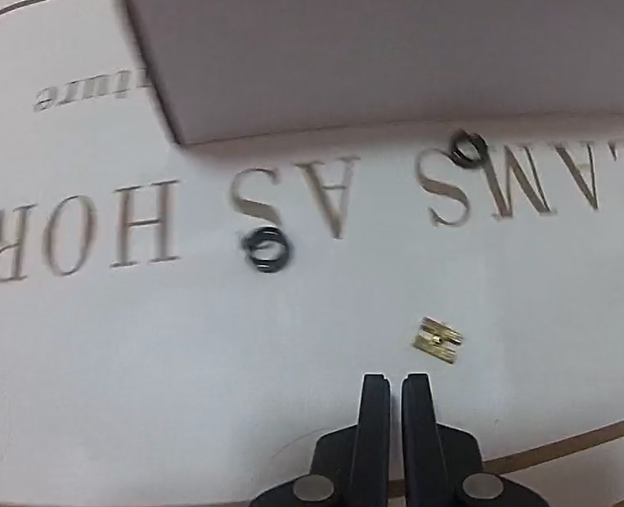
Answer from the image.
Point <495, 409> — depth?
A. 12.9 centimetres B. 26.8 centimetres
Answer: A.
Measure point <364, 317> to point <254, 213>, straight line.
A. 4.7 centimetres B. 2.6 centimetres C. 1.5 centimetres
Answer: A.
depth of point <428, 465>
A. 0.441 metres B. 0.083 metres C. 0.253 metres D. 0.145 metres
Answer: B.
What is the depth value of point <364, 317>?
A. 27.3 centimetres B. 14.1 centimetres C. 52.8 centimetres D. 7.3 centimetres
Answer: B.
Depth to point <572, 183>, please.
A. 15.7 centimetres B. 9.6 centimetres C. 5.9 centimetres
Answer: A.
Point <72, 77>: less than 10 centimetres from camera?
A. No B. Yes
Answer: A.
